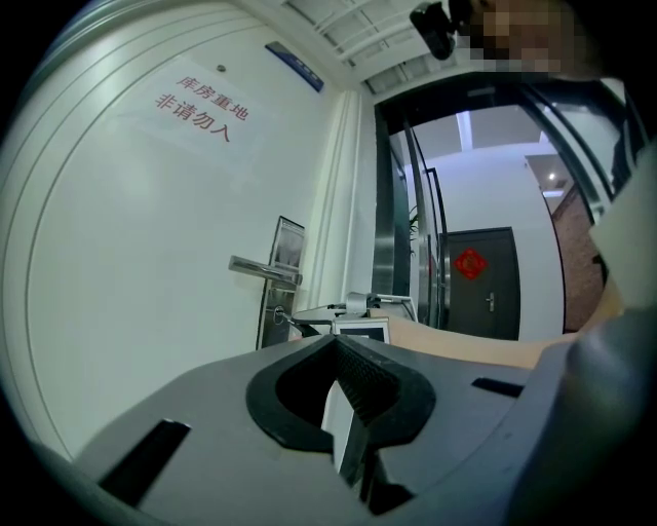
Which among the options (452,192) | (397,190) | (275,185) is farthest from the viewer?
(452,192)

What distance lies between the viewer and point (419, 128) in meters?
3.09

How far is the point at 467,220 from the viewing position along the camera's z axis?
101.90 inches

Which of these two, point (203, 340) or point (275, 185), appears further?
point (275, 185)

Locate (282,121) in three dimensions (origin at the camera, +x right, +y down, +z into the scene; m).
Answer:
(-0.127, -0.378, 0.323)

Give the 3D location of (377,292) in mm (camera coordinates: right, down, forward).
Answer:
(168, 109, 532)

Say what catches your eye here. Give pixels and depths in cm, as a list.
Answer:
- handle (264, 270): 23.8 cm

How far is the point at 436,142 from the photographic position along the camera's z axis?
284.2 cm

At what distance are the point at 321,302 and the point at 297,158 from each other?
1.220 ft

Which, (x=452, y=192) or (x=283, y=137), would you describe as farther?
(x=452, y=192)

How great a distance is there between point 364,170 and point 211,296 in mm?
657

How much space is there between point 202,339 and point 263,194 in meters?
0.29

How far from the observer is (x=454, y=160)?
111.89 inches

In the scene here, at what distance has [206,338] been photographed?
0.20 meters

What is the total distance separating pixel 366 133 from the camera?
65.8 centimetres

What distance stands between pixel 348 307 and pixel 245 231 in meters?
0.22

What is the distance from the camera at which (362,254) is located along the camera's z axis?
0.50 meters

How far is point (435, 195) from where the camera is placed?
1210 millimetres
